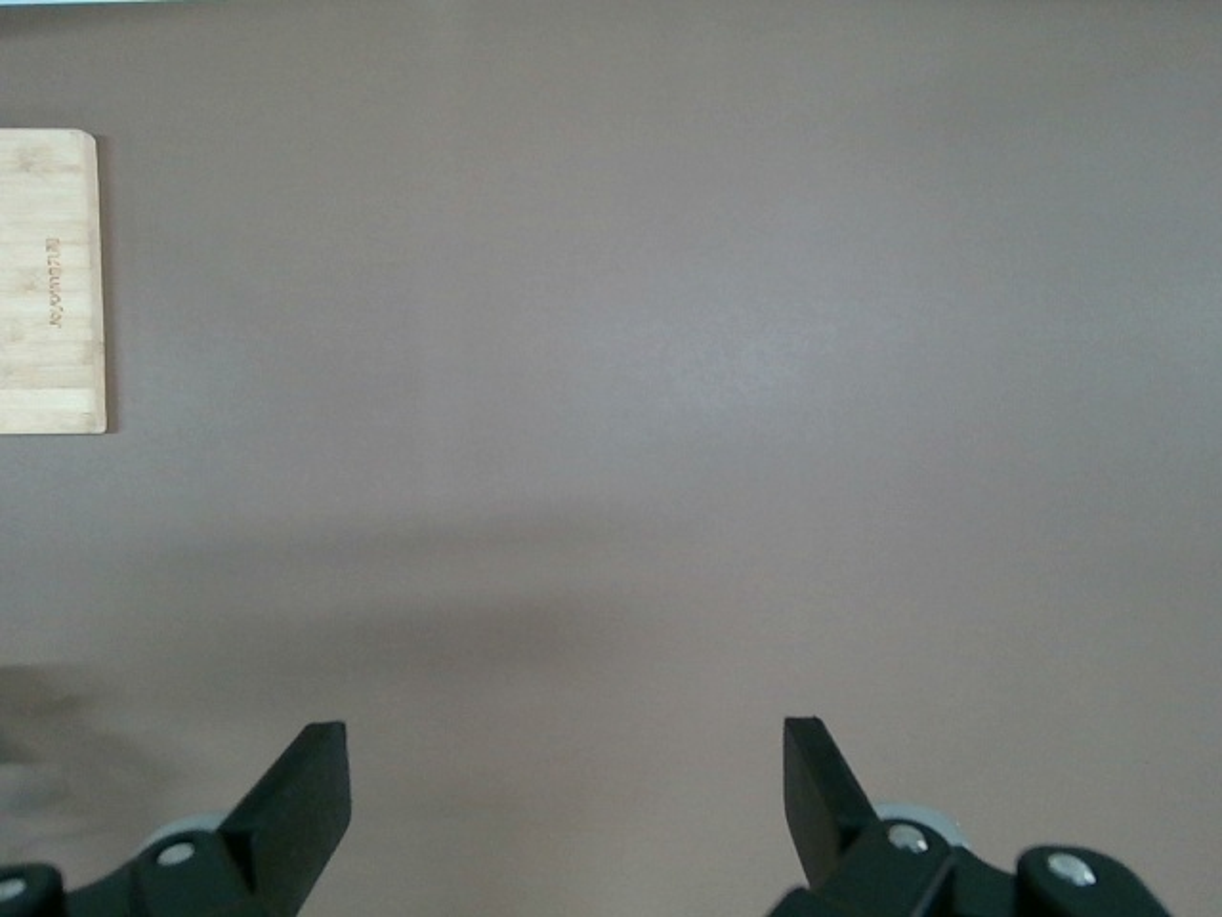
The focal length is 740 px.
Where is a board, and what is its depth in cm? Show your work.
Pixel: (52, 342)
Edges: (53, 130), (53, 432)
Size in the image = 432 - 130 = 302 px
Real size ≈ 23.7 cm
Distance = focal length × real size / size in the image = 740 × 23.7 / 302 = 58.1 cm
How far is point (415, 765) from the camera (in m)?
0.617
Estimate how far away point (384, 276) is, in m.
0.597
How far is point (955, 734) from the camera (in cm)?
61.6
